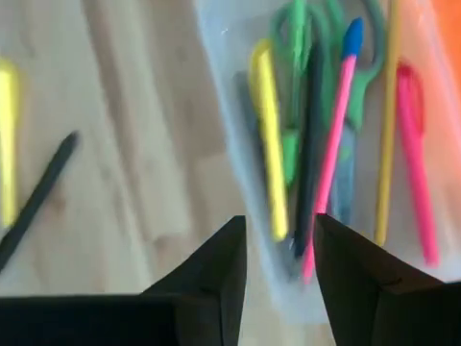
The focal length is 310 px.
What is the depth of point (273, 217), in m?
0.207
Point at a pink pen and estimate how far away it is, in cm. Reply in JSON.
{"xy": [410, 96], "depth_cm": 19.7}
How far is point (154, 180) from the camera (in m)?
0.238
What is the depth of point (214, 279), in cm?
6.2
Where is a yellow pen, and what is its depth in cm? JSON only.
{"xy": [263, 86], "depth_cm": 21.0}
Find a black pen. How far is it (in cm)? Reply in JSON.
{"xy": [9, 243], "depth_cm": 24.7}
